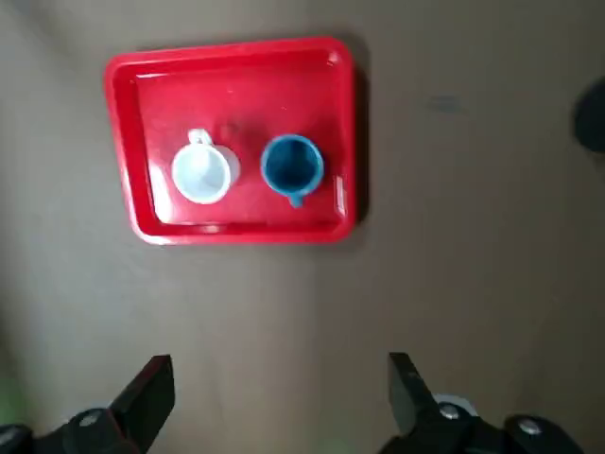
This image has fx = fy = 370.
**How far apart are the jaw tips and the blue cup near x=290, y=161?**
381 millimeters

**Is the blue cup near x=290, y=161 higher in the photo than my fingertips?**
yes

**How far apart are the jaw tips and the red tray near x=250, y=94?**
416 millimeters

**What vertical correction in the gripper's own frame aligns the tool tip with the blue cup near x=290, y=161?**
up by 106 millimeters

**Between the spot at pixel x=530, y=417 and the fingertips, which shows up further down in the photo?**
the spot at pixel x=530, y=417

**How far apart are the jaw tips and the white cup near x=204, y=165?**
394 millimeters

